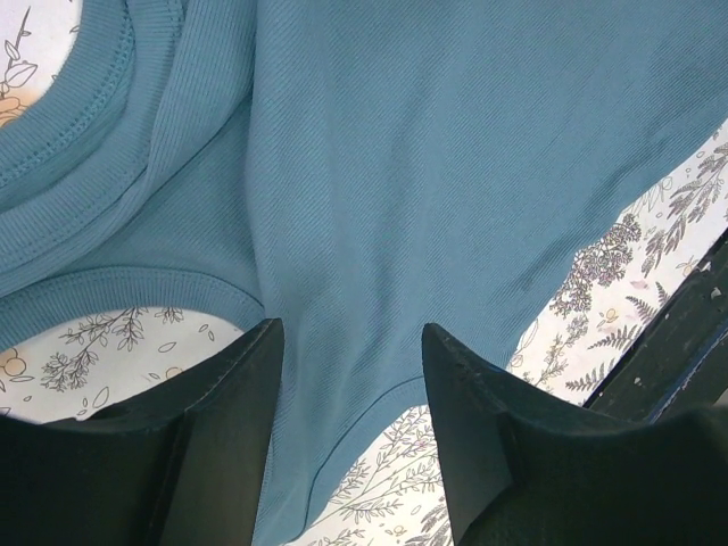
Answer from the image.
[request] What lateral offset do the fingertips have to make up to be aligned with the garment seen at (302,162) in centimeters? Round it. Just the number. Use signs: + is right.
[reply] -2
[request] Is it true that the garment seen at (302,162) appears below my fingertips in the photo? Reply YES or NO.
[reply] NO
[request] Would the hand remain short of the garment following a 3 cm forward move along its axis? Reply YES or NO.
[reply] YES
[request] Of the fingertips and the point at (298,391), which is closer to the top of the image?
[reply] the fingertips
